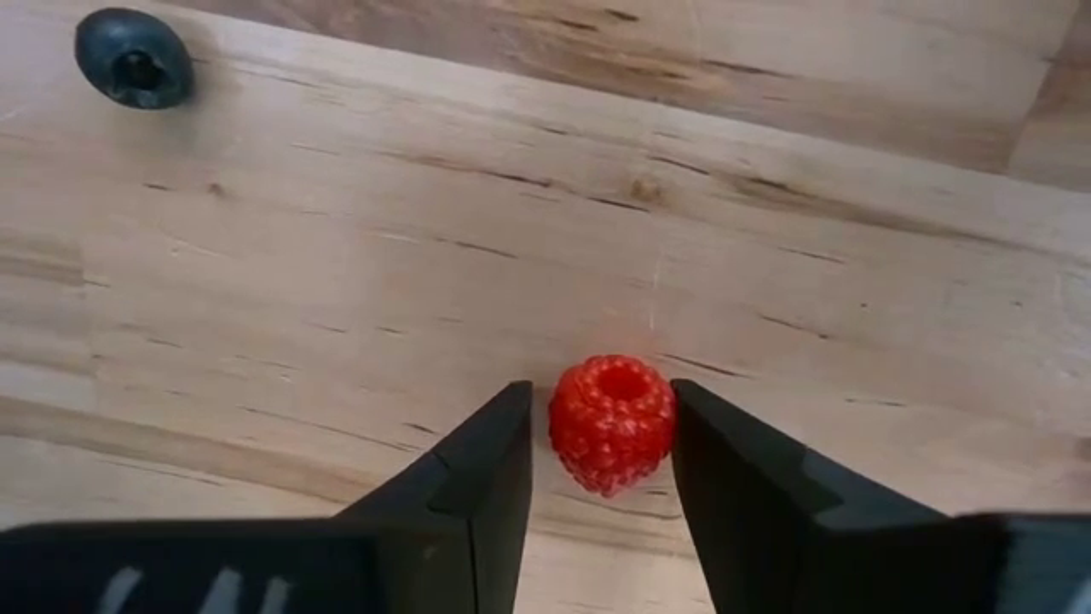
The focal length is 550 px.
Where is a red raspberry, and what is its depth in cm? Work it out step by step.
Pixel: (609, 420)
Edge pixels: (580, 363), (646, 477)
Span in the image = √((646 - 580)² + (477 - 363)²) = 132 px
True span ≈ 2.4 cm
Depth = focal length × true span / span in the image = 550 × 2.4 / 132 = 10.0 cm
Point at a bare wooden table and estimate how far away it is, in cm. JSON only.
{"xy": [510, 222], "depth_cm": 10.3}
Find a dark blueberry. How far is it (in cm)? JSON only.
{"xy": [132, 55], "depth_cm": 8.7}
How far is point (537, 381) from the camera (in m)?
0.114
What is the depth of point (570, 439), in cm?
9.9
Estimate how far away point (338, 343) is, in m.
0.114
